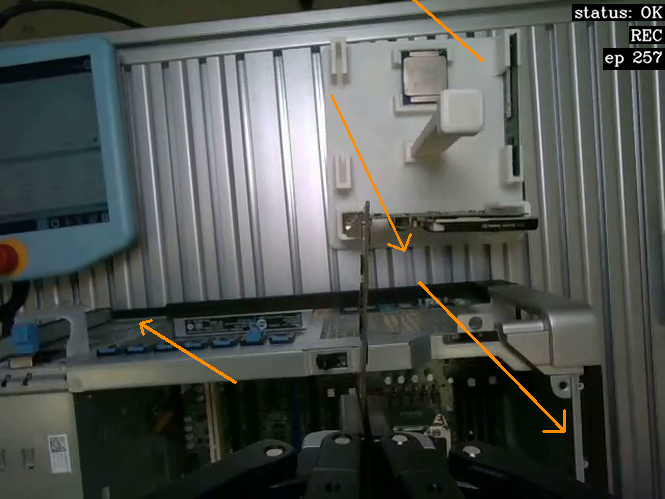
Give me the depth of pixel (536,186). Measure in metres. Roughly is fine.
0.42
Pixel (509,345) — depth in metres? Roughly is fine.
0.26
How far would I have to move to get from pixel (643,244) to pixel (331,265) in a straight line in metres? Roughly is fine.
0.32
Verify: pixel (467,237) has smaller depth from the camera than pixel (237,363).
Nope
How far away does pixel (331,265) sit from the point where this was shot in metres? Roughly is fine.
0.43
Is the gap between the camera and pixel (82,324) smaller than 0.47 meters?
Yep
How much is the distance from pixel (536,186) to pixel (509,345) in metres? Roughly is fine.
0.22
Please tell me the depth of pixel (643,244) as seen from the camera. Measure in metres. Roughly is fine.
0.42
